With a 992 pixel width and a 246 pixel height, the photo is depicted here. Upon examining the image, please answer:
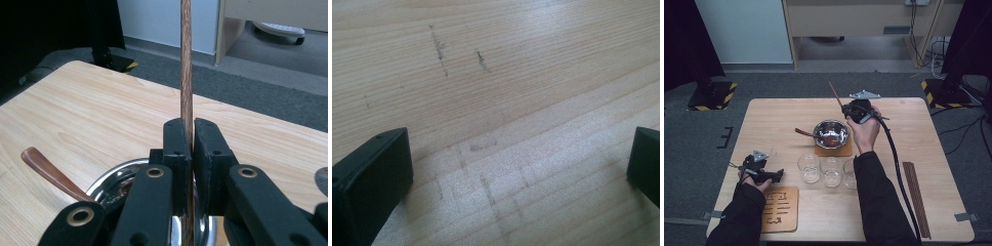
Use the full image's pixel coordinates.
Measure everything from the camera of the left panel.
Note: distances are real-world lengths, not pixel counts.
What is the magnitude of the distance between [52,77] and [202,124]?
472 mm

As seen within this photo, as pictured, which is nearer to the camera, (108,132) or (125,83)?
(108,132)

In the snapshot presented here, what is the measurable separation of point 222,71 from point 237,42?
42.5 centimetres

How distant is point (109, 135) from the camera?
1.160 feet

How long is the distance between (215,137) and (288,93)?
136.5 cm

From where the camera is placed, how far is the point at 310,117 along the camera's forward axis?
111.2 cm

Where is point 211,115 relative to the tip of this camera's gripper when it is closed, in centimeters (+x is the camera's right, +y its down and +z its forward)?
(6.7, -1.9, 25.4)

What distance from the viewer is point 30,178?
0.31 meters

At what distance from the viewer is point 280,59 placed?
58.66 inches

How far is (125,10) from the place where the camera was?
5.333 ft

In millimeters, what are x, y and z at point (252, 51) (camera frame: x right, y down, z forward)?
(641, -515, 1586)

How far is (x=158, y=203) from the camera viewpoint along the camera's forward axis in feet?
0.19

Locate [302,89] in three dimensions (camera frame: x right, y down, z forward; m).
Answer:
(0.806, -0.193, 1.262)

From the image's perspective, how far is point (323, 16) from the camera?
3.462 ft

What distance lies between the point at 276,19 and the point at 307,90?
437 millimetres

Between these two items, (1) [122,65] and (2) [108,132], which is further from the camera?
(1) [122,65]

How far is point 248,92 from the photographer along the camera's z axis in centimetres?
128.9

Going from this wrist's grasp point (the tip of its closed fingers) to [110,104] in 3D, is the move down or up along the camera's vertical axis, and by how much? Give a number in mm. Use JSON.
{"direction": "up", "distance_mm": 41}

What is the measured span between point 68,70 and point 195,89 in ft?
3.09

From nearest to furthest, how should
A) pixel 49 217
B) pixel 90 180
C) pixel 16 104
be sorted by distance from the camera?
pixel 49 217 → pixel 90 180 → pixel 16 104

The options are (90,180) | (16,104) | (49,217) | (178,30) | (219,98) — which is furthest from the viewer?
(178,30)

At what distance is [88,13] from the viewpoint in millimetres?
1238

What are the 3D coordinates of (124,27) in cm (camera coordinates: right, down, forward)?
(-30.5, -74.6, 173.3)

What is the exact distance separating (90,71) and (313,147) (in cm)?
43.3

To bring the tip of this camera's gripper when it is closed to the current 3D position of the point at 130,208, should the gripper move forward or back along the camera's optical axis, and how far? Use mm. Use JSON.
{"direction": "back", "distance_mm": 57}

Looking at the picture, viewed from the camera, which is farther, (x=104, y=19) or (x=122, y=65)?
(x=122, y=65)

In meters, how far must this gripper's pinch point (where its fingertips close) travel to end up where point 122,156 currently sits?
0.23
